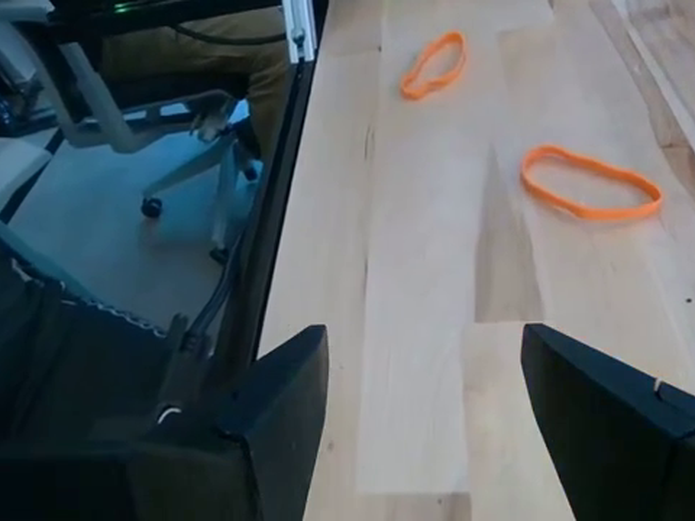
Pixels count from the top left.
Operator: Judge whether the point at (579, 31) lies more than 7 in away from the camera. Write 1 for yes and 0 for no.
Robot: 1
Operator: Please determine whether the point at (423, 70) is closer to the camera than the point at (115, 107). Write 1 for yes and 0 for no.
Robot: 1
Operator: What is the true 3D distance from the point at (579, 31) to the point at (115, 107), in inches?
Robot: roughly 43.8 in
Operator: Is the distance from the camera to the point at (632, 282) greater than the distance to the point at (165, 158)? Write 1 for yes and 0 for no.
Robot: 0
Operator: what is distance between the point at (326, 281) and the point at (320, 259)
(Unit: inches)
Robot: roughly 0.6 in
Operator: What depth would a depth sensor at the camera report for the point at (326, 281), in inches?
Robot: roughly 9.5 in
